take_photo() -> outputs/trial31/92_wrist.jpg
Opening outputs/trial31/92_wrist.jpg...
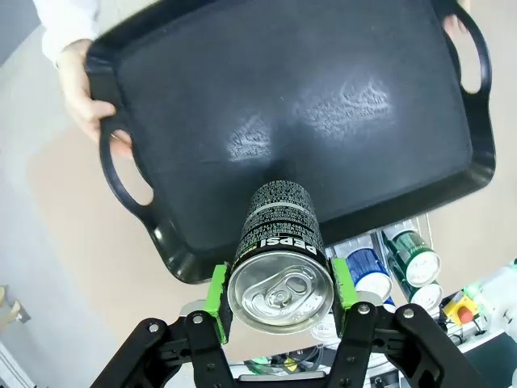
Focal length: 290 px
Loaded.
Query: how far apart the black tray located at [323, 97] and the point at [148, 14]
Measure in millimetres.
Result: about 201 millimeters
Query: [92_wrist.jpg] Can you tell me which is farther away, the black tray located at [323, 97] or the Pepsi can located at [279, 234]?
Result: the black tray
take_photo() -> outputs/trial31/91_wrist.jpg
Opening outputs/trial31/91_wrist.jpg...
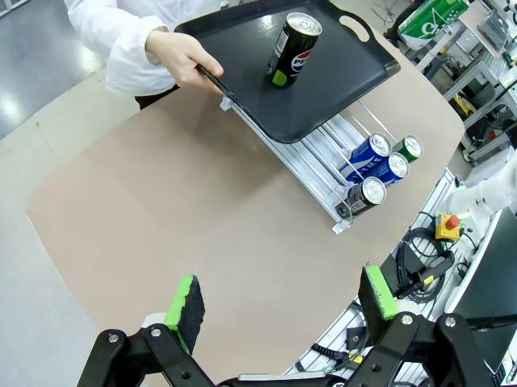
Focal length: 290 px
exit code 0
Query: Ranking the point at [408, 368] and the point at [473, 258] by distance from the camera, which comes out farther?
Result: the point at [473, 258]
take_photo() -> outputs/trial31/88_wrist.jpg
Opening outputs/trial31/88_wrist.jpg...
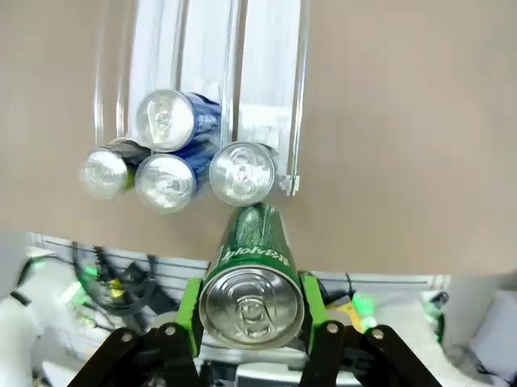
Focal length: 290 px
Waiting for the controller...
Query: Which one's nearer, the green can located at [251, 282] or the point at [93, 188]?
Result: the green can located at [251, 282]
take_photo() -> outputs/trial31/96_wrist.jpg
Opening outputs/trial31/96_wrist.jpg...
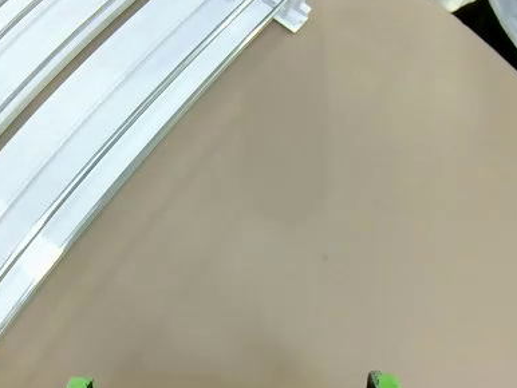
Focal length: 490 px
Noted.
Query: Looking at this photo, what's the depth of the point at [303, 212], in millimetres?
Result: about 274 millimeters
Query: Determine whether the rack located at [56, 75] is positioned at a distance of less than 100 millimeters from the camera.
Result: no
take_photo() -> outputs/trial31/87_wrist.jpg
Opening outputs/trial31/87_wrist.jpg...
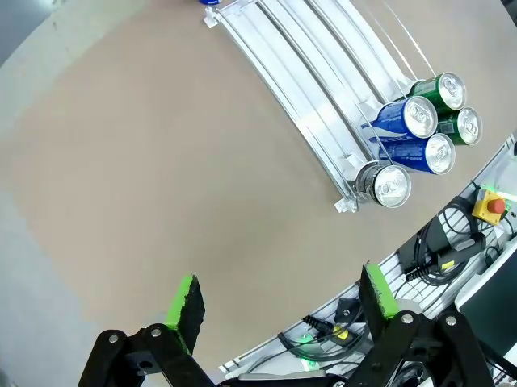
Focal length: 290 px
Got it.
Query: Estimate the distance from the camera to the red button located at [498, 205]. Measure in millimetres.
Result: about 531 millimeters
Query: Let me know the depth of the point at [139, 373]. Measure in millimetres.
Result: about 96 millimeters
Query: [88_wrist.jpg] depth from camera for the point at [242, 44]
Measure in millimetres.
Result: about 325 millimeters
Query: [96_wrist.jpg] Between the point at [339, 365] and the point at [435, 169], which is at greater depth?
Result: the point at [435, 169]
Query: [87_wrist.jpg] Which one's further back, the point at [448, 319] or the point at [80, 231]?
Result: the point at [80, 231]
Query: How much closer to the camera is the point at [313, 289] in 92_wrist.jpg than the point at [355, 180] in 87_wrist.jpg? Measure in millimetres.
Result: 261 millimeters
